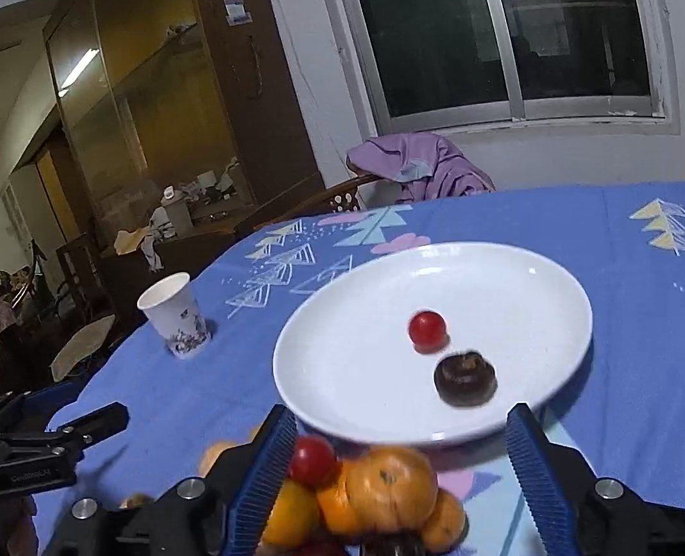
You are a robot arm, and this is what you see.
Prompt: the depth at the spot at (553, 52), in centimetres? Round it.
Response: 110

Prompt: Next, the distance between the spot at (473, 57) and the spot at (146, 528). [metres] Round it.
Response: 1.58

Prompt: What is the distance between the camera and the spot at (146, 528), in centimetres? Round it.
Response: 7

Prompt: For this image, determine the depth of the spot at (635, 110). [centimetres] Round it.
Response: 103

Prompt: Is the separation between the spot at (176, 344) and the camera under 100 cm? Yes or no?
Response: Yes.

